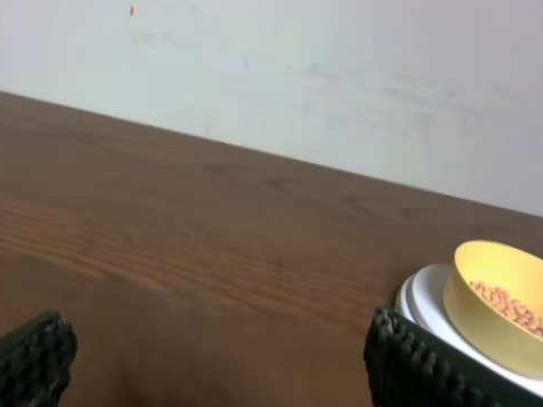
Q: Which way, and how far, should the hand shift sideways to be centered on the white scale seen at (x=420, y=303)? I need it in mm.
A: 172 millimeters right.
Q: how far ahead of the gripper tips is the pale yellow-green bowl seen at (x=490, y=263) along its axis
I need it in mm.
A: 210 millimeters.
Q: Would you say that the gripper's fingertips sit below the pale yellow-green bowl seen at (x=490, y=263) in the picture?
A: Yep.
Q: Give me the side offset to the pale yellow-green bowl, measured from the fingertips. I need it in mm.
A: 248 millimeters right.
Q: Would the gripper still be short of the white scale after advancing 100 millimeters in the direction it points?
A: Yep.
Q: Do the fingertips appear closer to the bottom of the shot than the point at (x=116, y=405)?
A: Nope.
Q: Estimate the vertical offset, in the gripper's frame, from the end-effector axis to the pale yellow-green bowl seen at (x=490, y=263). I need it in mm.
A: 126 millimeters down.
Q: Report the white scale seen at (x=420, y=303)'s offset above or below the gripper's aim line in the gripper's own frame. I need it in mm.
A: 146 millimeters down.
